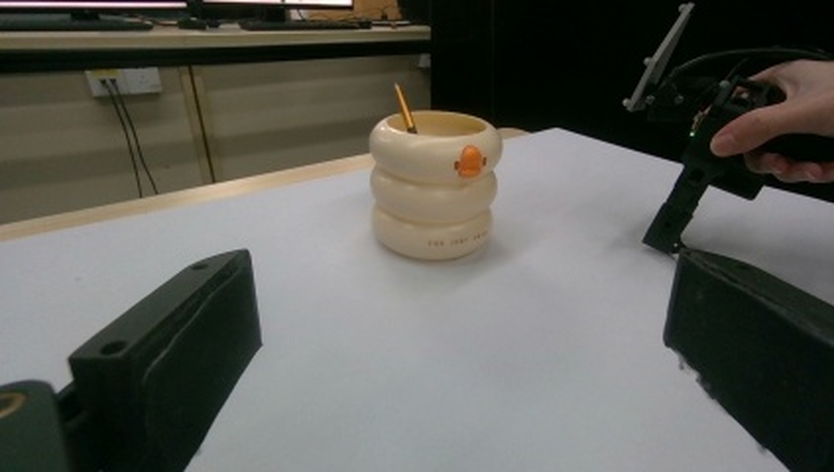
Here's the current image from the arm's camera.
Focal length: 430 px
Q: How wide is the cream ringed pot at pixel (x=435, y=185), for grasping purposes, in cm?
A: 9.7 cm
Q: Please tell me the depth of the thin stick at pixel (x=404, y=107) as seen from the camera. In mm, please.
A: 348 mm
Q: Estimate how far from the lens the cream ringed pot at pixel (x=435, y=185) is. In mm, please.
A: 304 mm
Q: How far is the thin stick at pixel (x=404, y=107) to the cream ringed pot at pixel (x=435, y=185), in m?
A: 0.086 m
